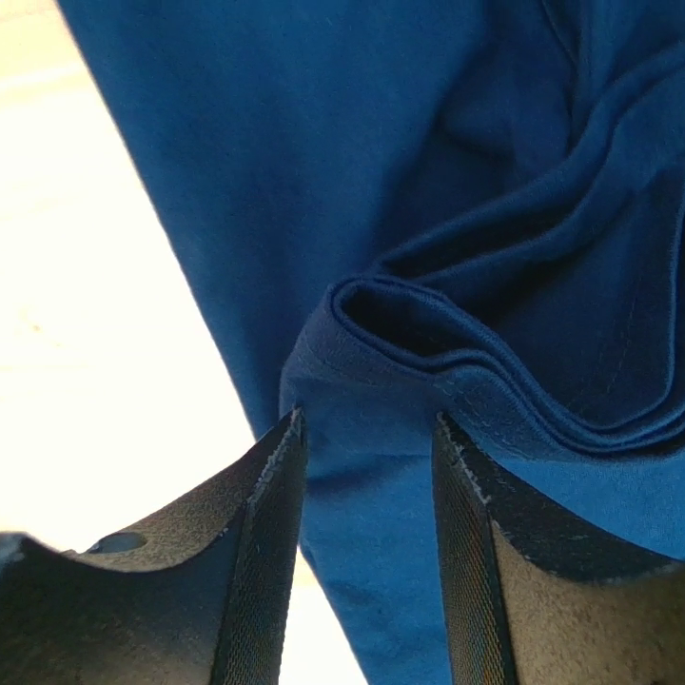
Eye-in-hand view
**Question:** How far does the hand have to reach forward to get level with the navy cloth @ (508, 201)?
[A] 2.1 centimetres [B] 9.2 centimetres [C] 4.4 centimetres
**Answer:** C

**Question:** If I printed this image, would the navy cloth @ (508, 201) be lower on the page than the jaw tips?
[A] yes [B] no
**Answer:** B

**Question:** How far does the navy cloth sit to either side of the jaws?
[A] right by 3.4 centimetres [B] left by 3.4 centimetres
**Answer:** A

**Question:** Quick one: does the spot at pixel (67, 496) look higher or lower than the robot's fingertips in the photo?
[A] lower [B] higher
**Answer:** A

